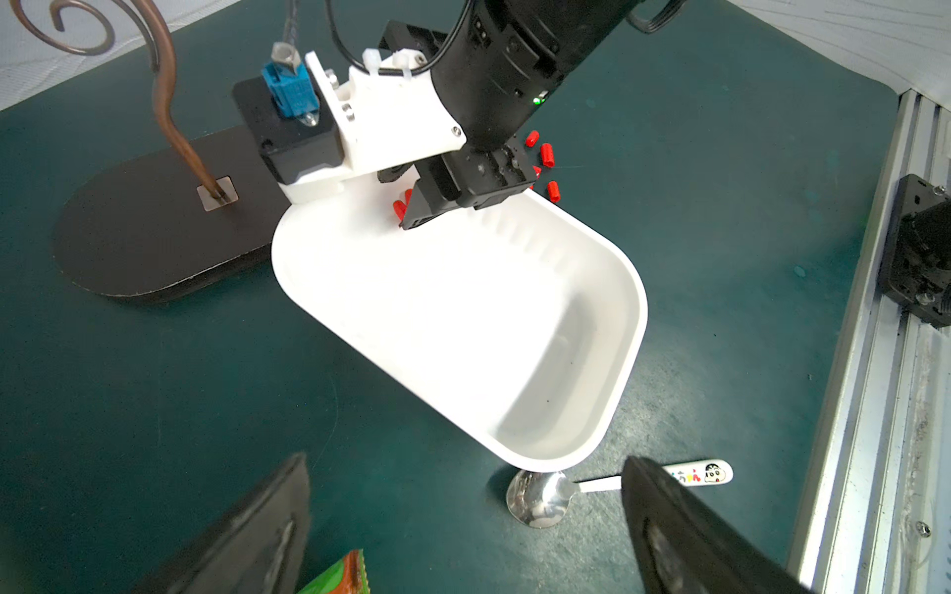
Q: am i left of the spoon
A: Yes.
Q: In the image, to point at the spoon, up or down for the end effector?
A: Down.
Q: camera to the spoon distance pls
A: ~221 mm.
